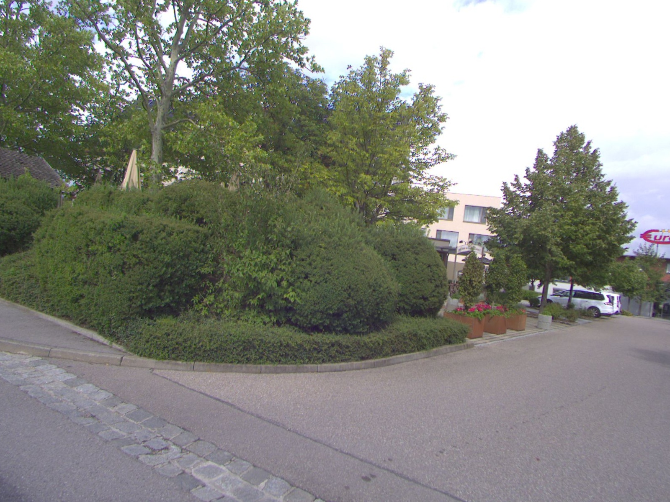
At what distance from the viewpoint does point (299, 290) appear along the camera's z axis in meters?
5.46

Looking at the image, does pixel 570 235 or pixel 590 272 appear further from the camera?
pixel 590 272

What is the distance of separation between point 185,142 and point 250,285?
8.35 metres

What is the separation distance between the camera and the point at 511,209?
20495 millimetres

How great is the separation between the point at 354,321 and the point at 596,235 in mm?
16175

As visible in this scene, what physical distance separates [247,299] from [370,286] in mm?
1712

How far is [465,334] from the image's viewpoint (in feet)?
28.2

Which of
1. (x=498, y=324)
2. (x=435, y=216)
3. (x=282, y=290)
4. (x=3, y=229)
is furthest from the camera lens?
(x=435, y=216)

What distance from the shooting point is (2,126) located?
19617mm

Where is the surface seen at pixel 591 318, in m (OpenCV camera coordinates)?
(14.49, 3.69, 22.92)

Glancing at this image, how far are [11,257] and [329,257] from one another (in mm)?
6275

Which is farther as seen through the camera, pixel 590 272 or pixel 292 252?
pixel 590 272

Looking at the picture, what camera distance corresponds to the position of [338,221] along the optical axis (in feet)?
20.0

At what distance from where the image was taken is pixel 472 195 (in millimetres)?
45038

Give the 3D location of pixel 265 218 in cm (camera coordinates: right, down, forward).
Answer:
(-94, -43, 565)

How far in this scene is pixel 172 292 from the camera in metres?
5.30

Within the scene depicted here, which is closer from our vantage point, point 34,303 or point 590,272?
point 34,303

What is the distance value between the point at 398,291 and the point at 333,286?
4.92 feet

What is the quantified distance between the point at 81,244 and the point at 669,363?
12.9 m

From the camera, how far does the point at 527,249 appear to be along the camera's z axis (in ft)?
74.3

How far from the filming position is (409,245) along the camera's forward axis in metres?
7.84

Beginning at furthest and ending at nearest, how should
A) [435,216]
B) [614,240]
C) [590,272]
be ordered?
[590,272]
[614,240]
[435,216]

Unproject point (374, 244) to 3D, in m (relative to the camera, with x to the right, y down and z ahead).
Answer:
(0.70, -0.11, 7.30)
